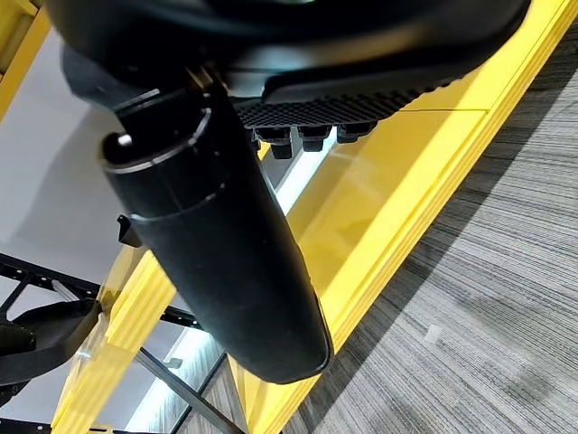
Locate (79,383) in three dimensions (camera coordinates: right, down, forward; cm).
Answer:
(-31.7, 24.5, 41.0)

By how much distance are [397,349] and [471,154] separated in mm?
471

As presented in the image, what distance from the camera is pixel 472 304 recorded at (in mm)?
595

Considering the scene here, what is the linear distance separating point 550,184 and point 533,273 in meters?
0.205

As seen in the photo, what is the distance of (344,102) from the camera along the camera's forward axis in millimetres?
66

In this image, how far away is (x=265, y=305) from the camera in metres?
0.079

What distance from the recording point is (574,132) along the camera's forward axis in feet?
1.942

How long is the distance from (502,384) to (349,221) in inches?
16.67

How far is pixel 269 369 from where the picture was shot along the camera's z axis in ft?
0.318

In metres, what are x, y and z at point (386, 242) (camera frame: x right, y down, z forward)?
(0.199, 0.039, 0.548)

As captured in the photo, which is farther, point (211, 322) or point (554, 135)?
point (554, 135)

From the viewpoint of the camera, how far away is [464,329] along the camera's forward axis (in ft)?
1.913

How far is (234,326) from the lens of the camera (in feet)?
0.269

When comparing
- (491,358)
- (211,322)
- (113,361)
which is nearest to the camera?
(211,322)

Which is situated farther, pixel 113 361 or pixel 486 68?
pixel 486 68

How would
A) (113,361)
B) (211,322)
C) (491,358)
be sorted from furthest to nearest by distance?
1. (491,358)
2. (113,361)
3. (211,322)

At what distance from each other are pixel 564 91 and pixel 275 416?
1.000m

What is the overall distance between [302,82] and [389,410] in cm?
75.9

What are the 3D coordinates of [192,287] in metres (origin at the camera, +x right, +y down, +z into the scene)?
(-0.026, 0.018, 0.074)

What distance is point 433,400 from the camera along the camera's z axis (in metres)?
0.567

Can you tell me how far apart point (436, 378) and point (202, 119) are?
2.350 ft

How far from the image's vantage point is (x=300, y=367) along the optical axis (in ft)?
0.326

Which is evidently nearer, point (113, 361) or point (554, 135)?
point (113, 361)
